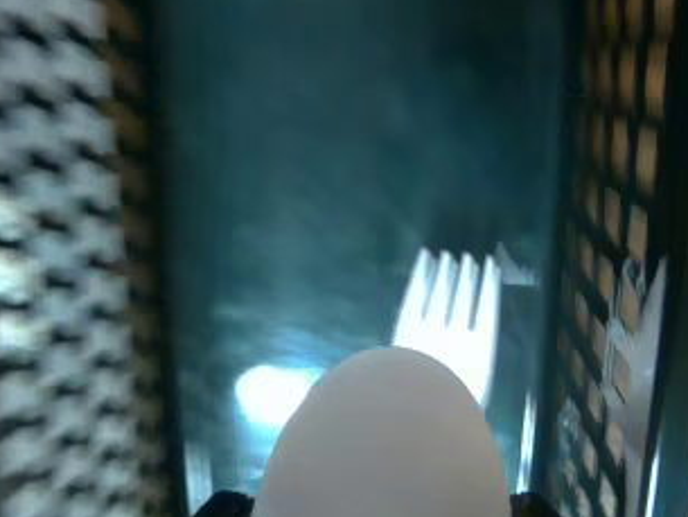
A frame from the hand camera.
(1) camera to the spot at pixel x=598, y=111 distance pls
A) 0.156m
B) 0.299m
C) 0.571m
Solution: A) 0.156m
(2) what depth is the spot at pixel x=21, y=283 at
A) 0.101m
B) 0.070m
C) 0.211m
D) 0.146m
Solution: D) 0.146m
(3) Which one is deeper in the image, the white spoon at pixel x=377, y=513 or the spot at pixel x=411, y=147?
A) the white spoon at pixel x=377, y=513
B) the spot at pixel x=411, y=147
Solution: B) the spot at pixel x=411, y=147
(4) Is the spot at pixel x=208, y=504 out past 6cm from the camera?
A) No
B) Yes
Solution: B) Yes
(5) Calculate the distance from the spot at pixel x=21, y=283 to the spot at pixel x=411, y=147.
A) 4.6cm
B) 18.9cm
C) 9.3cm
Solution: C) 9.3cm
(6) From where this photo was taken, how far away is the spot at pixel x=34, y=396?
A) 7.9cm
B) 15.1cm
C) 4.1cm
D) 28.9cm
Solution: B) 15.1cm
